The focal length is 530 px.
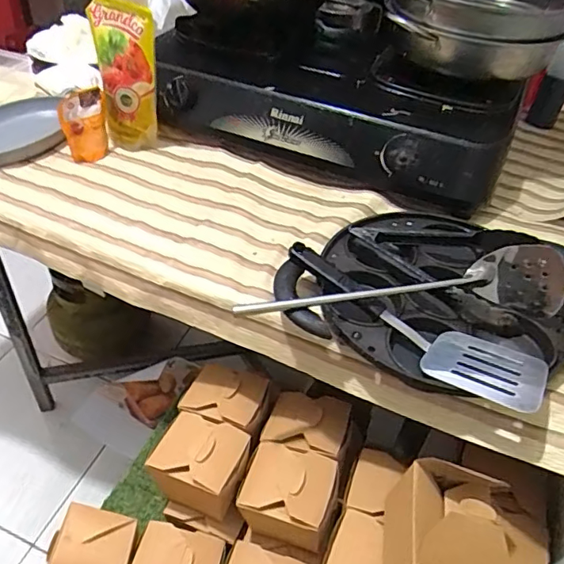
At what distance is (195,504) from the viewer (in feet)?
2.172

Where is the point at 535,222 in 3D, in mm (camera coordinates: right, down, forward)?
(354, -83, 752)

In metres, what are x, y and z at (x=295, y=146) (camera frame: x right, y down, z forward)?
(0.019, -0.197, 0.769)

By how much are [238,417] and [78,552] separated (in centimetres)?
23.2

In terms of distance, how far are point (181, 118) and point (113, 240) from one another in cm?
27.3

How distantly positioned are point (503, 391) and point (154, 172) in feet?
1.829

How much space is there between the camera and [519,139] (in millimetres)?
904

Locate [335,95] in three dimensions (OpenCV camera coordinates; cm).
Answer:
(8.1, -28.3, 79.8)

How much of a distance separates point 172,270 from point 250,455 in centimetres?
24.1

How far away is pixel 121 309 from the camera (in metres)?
1.302

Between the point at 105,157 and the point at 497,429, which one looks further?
the point at 105,157

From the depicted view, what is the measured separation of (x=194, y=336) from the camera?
1.272m

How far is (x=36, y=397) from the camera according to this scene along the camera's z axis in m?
1.331

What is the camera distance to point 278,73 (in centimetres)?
84.8

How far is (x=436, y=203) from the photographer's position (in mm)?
723

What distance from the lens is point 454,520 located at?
470 mm

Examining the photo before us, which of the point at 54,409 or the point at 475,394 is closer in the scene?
the point at 475,394

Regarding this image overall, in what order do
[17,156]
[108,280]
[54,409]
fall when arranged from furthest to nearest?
[54,409] → [17,156] → [108,280]

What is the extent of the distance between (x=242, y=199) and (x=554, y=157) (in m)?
0.542

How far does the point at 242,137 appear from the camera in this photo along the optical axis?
31.64 inches

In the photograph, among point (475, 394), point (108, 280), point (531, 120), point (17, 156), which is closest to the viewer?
point (475, 394)

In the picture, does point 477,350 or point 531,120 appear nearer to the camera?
point 477,350

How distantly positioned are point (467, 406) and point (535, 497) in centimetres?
15.6
